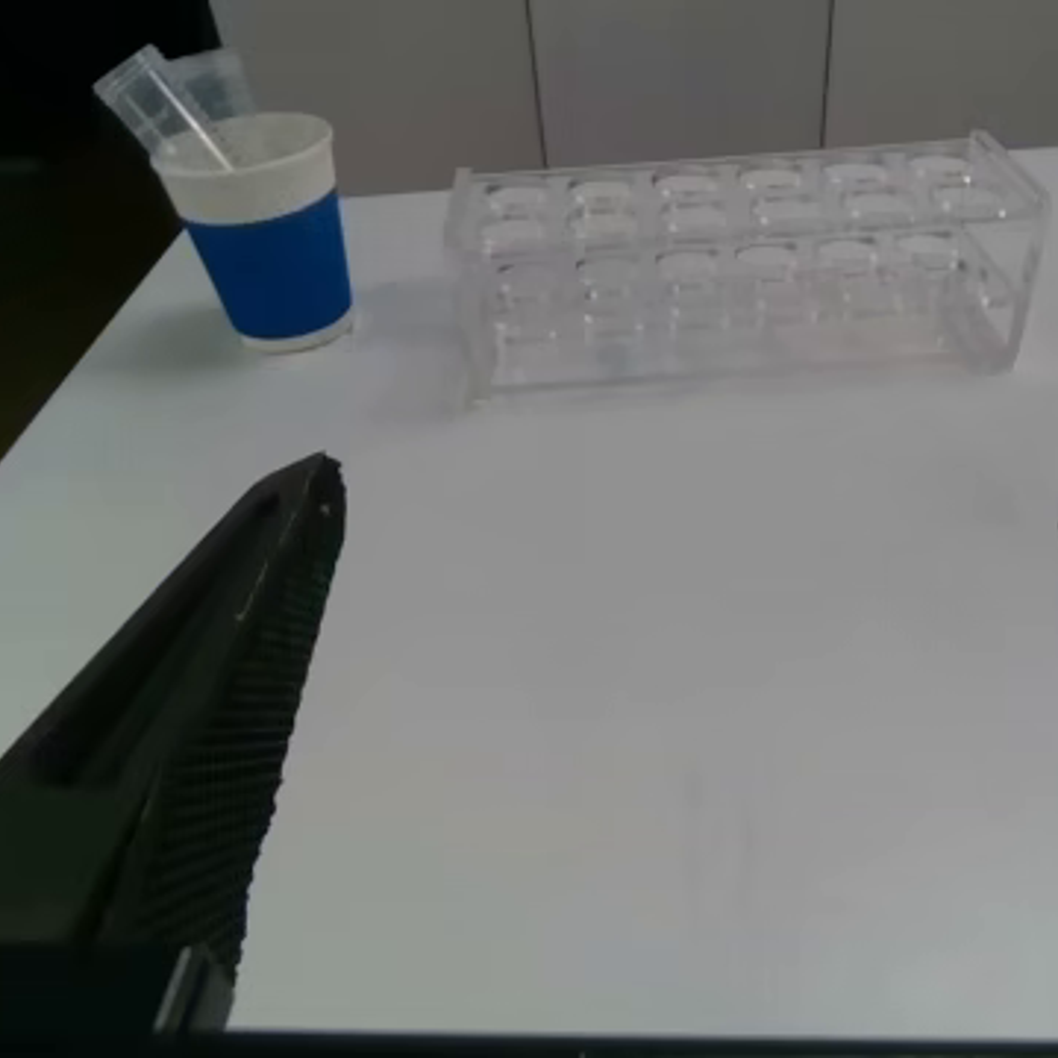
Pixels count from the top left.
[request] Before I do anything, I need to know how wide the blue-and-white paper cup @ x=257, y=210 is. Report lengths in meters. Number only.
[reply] 0.062
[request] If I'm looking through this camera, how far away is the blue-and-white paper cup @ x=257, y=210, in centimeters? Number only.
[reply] 40.5
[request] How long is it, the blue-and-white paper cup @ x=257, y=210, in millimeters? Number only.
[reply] 105
